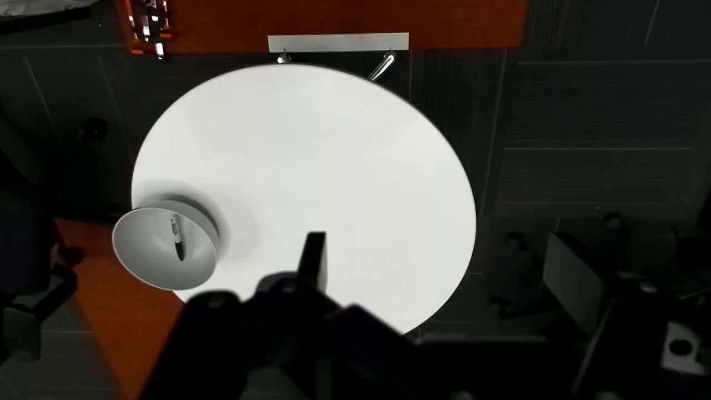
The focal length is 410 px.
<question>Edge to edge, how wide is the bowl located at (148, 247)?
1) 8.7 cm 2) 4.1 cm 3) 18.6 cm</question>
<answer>3</answer>
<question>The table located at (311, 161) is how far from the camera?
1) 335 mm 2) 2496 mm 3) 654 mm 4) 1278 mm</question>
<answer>3</answer>
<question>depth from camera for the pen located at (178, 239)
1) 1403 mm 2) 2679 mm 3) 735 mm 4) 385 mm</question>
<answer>3</answer>
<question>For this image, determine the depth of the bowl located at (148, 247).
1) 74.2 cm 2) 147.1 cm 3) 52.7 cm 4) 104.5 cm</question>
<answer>1</answer>
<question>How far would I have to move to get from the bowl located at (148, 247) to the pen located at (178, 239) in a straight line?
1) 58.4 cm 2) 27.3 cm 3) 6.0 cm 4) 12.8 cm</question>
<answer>3</answer>
